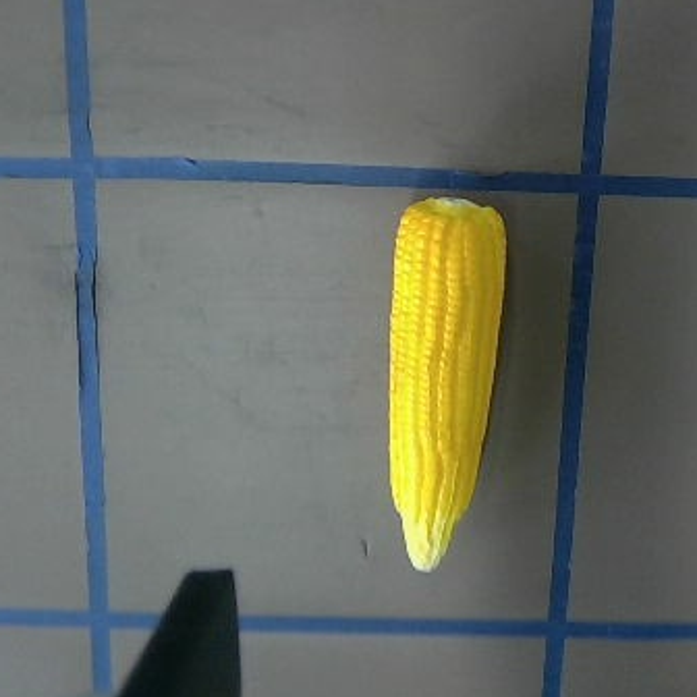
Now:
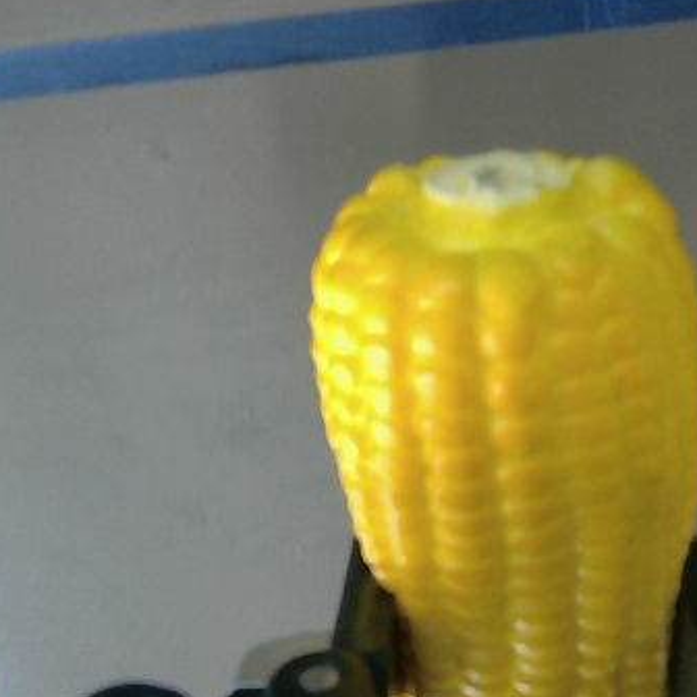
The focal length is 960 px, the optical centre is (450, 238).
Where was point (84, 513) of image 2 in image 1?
[182, 386]
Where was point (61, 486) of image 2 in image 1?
[175, 369]
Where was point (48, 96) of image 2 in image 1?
[218, 181]
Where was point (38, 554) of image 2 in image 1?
[154, 405]
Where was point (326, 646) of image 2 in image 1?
on the gripper
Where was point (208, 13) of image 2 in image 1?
[292, 157]
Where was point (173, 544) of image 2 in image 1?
[221, 411]
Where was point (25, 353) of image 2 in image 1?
[177, 297]
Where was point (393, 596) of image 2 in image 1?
on the gripper
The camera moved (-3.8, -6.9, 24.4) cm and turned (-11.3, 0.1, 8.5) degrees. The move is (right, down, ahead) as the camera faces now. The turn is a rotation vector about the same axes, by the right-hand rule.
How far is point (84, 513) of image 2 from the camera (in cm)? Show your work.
In image 1: (182, 386)
Lens distortion: small
Corrected for the turn = (182, 386) rotated by (11.3, -0.1, -8.5) degrees = (195, 234)
Parallax in y = 234 - 513 = -279 px
Pixels from centre = 234 - 238 = -4 px
Depth = (focal length * move down - pixels from centre * move ahead) / parallax = (960 * (-6.9) - (-4) * 24.4) / (-279) = (-6624 - (-97.6)) / (-279) = -6526.4 / (-279) = 23.4 cm
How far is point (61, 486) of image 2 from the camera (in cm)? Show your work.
In image 1: (175, 369)
Lens distortion: small
Corrected for the turn = (175, 369) rotated by (11.3, -0.1, -8.5) degrees = (185, 218)
Parallax in y = 218 - 486 = -268 px
Pixels from centre = 218 - 238 = -20 px
Depth = (focal length * move down - pixels from centre * move ahead) / parallax = (960 * (-6.9) - (-20) * 24.4) / (-268) = (-6624 - (-488)) / (-268) = -6136 / (-268) = 22.9 cm
